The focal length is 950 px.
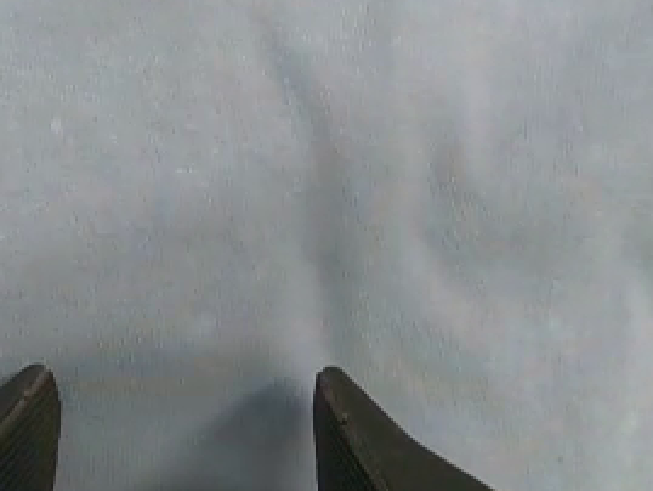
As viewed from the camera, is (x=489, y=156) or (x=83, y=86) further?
(x=489, y=156)

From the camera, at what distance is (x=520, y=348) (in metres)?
0.175

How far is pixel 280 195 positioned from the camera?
0.524ft

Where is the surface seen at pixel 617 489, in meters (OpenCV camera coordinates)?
(0.053, 0.045, 0.179)

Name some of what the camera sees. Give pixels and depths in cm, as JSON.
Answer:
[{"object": "grey-blue t-shirt", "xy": [166, 115], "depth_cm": 15.8}]

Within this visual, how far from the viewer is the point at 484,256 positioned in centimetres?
17.4

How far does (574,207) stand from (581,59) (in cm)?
2.8

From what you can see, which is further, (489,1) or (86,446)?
(489,1)

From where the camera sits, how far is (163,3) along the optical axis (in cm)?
15.7

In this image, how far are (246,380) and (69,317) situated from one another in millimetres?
31

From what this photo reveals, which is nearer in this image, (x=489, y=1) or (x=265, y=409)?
(x=265, y=409)

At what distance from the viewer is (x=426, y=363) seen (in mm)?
168

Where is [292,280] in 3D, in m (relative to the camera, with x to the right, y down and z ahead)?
(-0.006, 0.006, 0.159)

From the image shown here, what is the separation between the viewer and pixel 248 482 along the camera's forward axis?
0.154m

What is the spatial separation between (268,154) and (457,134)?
0.035m

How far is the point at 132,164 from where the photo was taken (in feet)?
0.513

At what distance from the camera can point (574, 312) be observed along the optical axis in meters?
0.180

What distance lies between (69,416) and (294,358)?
0.038 meters
